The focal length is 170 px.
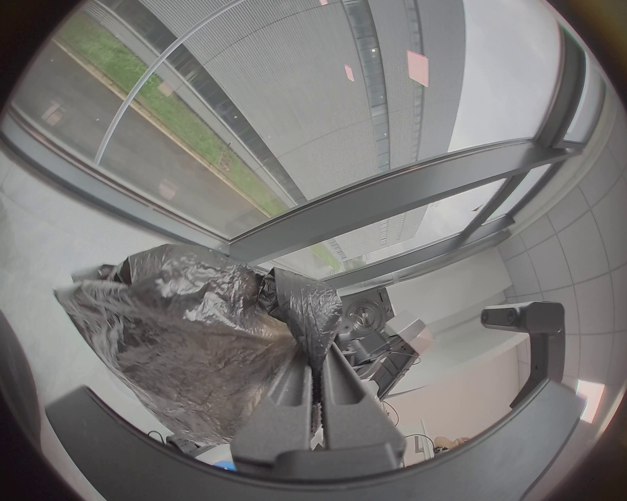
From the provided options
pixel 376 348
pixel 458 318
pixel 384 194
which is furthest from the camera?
pixel 458 318

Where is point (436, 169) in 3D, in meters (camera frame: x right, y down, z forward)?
(0.524, -0.350, 0.579)

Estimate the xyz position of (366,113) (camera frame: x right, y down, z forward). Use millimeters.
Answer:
(156, -409, 404)

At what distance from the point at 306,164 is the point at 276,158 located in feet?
0.351

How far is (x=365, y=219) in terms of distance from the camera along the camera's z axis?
2.087 feet

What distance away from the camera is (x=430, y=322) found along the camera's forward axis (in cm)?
193.0

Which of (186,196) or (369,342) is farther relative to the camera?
(186,196)

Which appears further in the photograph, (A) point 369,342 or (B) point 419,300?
(B) point 419,300

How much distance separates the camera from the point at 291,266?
1408mm

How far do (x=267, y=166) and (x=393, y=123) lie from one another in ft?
1.489

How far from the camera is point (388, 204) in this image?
616 millimetres

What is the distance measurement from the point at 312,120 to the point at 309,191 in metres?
0.304

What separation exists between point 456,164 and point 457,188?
126 millimetres

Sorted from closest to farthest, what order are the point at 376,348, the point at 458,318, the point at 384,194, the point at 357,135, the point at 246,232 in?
1. the point at 376,348
2. the point at 357,135
3. the point at 384,194
4. the point at 246,232
5. the point at 458,318

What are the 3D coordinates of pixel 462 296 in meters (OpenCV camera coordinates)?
(2.105, 0.638, 1.863)

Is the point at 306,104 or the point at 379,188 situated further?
the point at 379,188

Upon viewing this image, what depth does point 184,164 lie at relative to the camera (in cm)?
40.8

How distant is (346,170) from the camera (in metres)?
0.614

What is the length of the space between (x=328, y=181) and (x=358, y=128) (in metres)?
0.241

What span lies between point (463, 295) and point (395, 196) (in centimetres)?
233.0

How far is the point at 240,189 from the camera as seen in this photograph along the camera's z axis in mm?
574

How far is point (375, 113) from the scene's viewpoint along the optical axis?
41.2 centimetres

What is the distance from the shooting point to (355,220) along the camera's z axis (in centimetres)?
64.4
